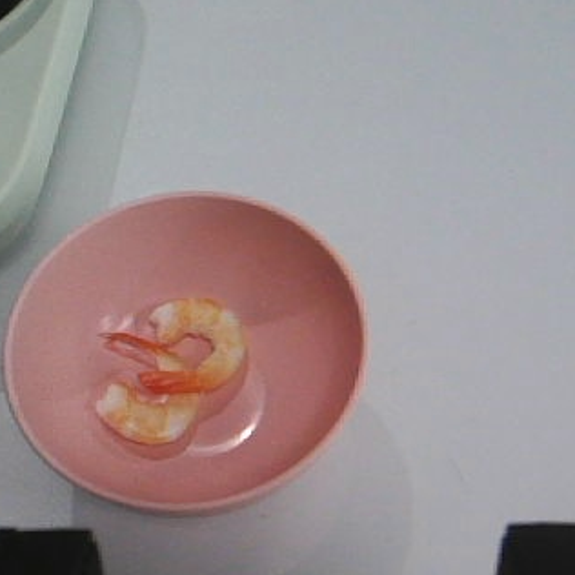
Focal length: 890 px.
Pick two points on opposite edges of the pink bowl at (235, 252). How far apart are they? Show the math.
True span ≈ 13.1 cm
Opposite edges: (4, 353), (364, 353)
Span in pixels = 364 - 4 = 360 px
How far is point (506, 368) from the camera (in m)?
0.385
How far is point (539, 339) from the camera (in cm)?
39.2
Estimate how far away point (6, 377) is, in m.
0.319
